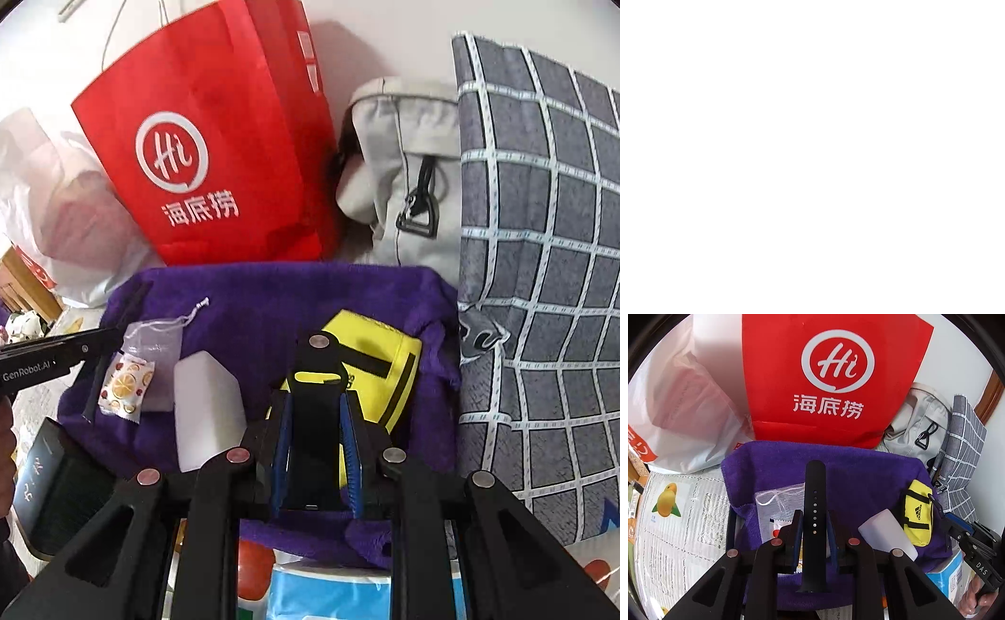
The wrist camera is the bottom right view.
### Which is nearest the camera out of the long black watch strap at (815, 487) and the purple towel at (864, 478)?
long black watch strap

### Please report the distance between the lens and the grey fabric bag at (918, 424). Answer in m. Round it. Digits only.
0.22

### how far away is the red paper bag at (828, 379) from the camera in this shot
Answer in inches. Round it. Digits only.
6

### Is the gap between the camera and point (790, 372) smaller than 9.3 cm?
no

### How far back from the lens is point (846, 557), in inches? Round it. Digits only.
3

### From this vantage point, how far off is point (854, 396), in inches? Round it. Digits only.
6

